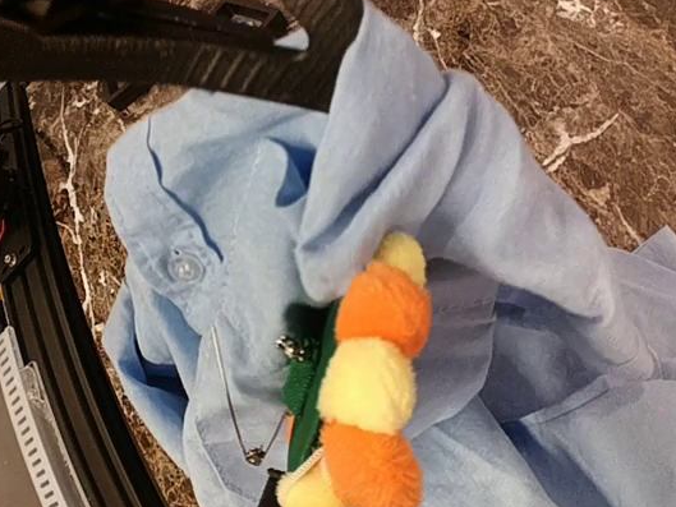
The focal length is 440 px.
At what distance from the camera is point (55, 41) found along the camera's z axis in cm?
5.7

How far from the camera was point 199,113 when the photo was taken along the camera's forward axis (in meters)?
0.090

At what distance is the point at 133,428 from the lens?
11.21 inches

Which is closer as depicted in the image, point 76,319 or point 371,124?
point 371,124

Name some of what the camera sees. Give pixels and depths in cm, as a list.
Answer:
- garment [515,215]: 8.8 cm
- brooch [368,395]: 6.2 cm

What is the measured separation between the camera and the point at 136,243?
11.6cm

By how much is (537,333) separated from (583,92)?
17.2 centimetres

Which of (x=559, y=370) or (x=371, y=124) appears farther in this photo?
(x=559, y=370)

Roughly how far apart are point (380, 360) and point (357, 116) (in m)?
0.038

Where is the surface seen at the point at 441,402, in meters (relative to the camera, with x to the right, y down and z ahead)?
(0.035, 0.050, 0.138)

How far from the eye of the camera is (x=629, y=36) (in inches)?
9.83

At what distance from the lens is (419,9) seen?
30.0 centimetres

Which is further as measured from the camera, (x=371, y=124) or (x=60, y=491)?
(x=60, y=491)

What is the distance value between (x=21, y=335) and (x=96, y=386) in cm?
12.1

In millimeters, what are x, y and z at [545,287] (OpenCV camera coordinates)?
(51, 8, 99)

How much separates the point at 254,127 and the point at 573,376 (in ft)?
0.604

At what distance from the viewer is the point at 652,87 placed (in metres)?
0.239

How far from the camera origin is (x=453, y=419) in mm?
168
